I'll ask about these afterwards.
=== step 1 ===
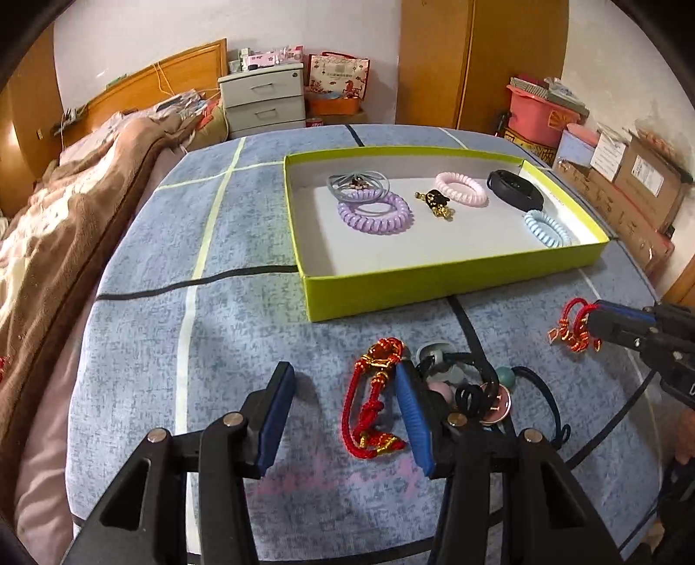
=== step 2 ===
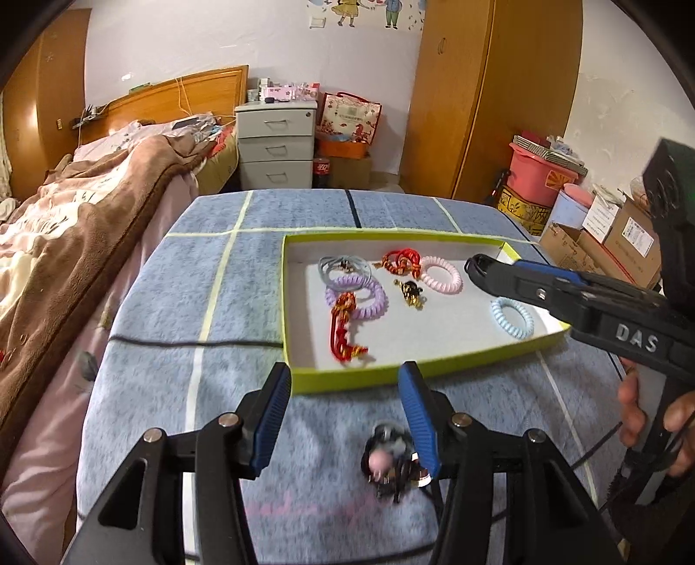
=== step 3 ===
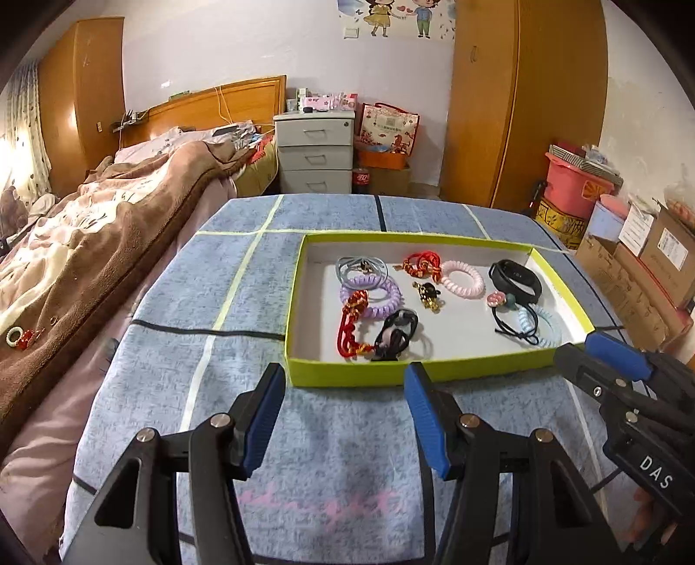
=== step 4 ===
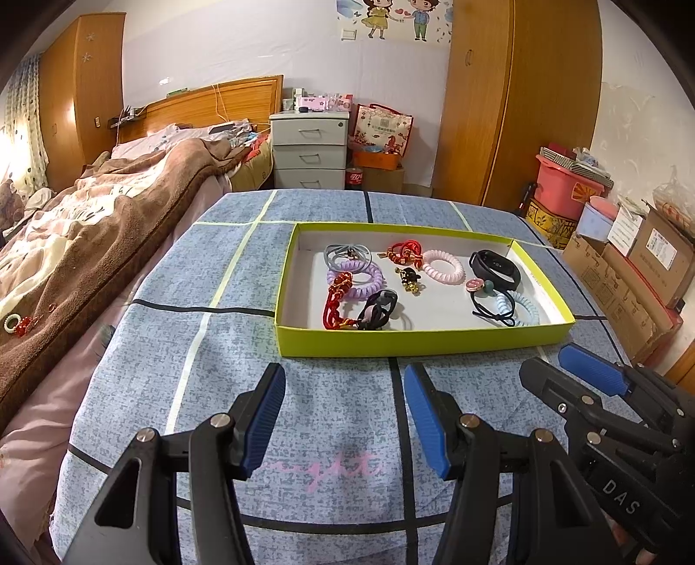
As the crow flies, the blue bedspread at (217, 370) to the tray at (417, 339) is 14.7 centimeters.
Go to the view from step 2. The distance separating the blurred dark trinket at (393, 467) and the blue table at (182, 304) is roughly 21.6 centimeters.
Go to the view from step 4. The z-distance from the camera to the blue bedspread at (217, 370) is 17.7 centimeters.
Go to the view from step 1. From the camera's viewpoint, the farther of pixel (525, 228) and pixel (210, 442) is pixel (525, 228).
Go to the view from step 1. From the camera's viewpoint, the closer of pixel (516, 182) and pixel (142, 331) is pixel (142, 331).
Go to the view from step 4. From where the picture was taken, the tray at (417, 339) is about 18.0 centimeters away.
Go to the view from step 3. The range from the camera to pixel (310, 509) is 11.6 centimeters.
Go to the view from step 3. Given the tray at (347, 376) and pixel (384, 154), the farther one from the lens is pixel (384, 154).
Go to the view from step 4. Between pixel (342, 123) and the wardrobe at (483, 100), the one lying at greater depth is pixel (342, 123).
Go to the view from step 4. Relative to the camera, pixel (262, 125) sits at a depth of 135.2 centimeters.
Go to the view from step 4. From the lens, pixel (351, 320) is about 20.5 centimeters away.
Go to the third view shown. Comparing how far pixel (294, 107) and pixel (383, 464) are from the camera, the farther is pixel (294, 107).
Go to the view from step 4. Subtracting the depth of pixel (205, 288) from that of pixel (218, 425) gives -17.1 centimeters.
